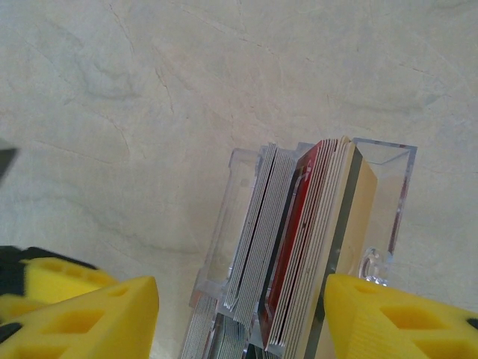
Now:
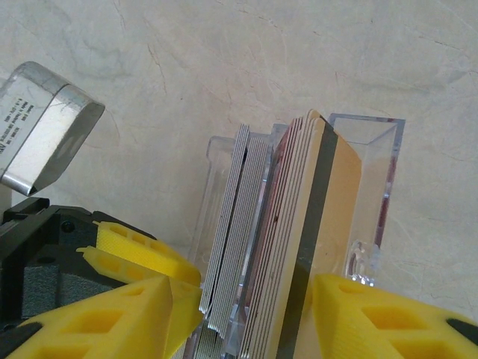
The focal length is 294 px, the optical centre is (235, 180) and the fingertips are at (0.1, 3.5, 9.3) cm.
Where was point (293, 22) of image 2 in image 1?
[288, 49]
